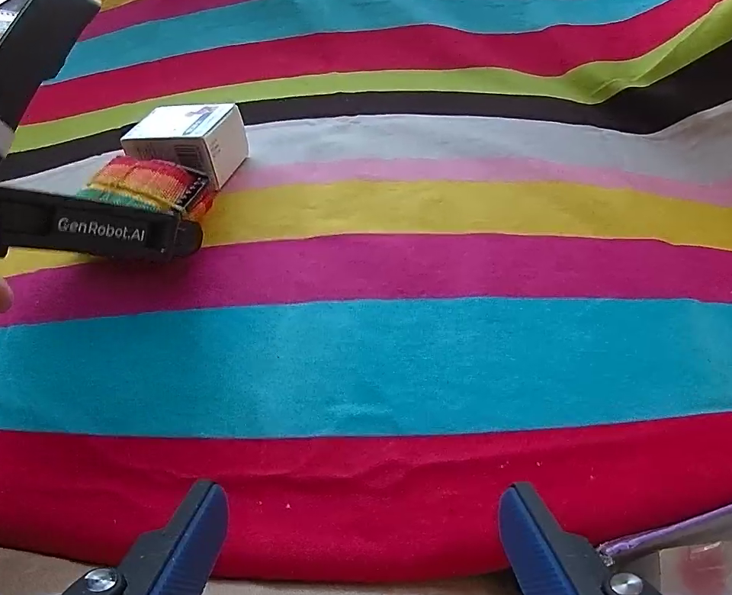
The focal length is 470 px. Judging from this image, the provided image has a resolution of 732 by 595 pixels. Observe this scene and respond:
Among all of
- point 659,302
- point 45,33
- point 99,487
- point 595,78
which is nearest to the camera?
point 45,33

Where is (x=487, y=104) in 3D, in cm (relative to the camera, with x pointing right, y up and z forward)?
(9.1, 14.8, 32.7)

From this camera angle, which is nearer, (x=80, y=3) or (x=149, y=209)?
(x=80, y=3)

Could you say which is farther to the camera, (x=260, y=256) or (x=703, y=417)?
(x=260, y=256)

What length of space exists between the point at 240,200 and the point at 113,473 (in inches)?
6.44

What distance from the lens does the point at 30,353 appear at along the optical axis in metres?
0.20

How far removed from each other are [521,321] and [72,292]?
23.3 cm

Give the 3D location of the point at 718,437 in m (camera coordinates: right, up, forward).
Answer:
(0.153, -0.054, 0.153)

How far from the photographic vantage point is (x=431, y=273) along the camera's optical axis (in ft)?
0.71

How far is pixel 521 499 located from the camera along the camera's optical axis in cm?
9.9

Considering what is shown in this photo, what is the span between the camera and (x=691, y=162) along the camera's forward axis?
0.28 m

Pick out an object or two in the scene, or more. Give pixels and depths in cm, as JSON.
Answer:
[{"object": "roll", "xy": [140, 181], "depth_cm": 22.2}]

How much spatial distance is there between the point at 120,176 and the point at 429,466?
21.4 centimetres

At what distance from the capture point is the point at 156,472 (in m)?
0.16

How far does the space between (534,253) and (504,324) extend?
0.161 ft

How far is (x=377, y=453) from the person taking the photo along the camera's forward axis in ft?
0.53

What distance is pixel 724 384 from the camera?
17.0cm

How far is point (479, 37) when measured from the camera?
1.264 ft
